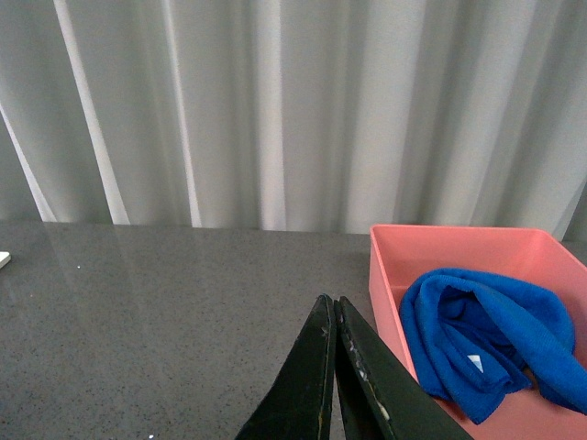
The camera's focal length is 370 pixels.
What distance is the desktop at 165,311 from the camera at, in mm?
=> It's roughly 519 mm from the lens.
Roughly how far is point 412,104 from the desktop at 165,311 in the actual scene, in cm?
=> Around 49.3 cm, point to point.
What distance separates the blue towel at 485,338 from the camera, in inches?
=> The depth is 16.3 in.
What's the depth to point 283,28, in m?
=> About 0.524 m.
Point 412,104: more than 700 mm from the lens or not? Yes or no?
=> No.
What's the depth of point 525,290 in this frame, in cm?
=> 43.4 cm, roughly.
